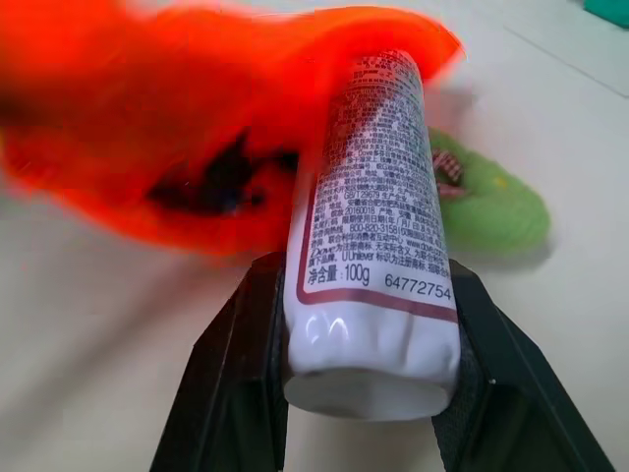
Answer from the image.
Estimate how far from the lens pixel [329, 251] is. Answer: About 2.5 inches from the camera.
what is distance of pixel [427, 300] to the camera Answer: It's about 2.4 inches away.
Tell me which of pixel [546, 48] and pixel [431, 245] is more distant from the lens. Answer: Pixel [546, 48] is the more distant one.
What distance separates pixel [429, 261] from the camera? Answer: Approximately 2.6 inches.
